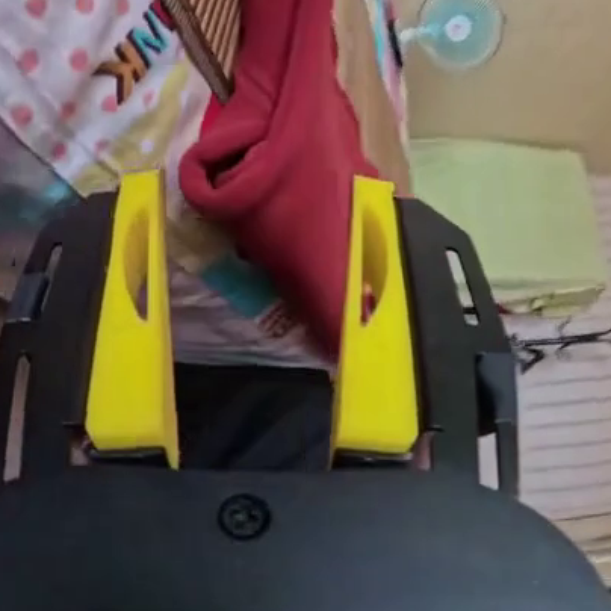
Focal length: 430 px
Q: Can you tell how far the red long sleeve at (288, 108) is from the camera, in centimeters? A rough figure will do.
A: 23 centimeters
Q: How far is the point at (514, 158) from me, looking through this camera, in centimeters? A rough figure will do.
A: 215 centimeters
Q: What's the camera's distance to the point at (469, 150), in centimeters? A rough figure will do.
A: 217 centimeters
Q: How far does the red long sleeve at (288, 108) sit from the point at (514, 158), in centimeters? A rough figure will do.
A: 235 centimeters
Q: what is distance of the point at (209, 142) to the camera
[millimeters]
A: 212 millimeters
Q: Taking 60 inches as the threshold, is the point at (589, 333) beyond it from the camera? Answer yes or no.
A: yes
